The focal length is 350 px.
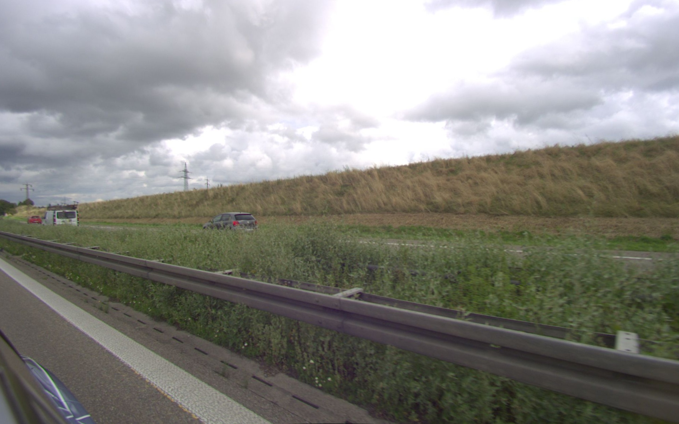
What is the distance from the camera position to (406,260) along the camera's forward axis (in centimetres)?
484

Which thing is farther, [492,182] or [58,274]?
[492,182]

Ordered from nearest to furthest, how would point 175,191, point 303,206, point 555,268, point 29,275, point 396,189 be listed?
1. point 555,268
2. point 29,275
3. point 396,189
4. point 303,206
5. point 175,191

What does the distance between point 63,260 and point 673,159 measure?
26606mm

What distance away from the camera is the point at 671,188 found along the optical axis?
16.9 m

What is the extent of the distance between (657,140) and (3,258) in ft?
108

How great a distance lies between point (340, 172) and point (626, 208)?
83.7ft

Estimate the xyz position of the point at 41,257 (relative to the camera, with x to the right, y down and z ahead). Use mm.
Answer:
(-9080, 1400, 10947)

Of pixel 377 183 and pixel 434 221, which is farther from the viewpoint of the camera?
pixel 377 183

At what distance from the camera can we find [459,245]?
448 cm

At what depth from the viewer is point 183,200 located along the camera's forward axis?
55.0 m

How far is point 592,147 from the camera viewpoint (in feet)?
73.4

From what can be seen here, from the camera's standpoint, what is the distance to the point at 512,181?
882 inches

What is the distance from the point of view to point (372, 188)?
29.8 m

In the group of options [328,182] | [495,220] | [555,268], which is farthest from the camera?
[328,182]

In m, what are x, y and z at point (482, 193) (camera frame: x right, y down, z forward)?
(9.65, -1.08, 22.90)

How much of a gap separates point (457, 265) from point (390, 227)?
775 inches

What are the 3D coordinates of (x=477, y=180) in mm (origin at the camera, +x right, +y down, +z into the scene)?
(9841, -2046, 24164)

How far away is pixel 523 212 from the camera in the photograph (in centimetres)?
2003

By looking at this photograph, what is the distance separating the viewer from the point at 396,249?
197 inches

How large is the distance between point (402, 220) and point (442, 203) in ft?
9.48

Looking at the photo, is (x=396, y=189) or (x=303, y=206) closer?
(x=396, y=189)

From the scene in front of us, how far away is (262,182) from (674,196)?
3910 centimetres
